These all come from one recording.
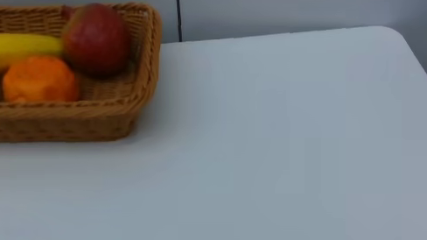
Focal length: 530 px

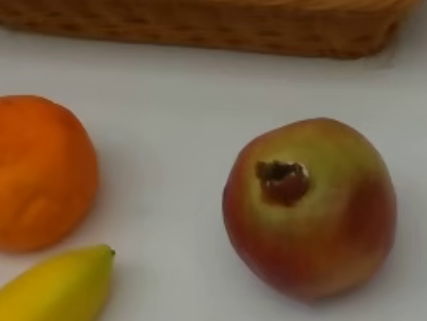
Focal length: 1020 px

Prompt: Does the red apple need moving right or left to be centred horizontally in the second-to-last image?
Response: right

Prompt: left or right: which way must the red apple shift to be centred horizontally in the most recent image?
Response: left

